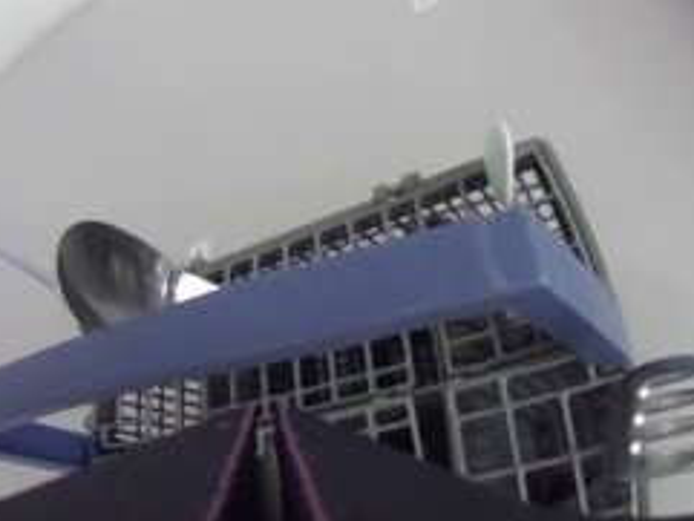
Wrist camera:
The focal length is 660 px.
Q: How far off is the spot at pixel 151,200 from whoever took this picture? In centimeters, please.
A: 49.0 cm
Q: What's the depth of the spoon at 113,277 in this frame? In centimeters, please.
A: 16.1 cm
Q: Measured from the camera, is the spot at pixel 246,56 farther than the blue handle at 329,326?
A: yes
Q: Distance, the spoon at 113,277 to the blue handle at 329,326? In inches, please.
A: 2.7 in
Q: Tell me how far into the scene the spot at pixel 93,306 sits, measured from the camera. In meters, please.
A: 0.152 m
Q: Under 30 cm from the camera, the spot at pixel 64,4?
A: no
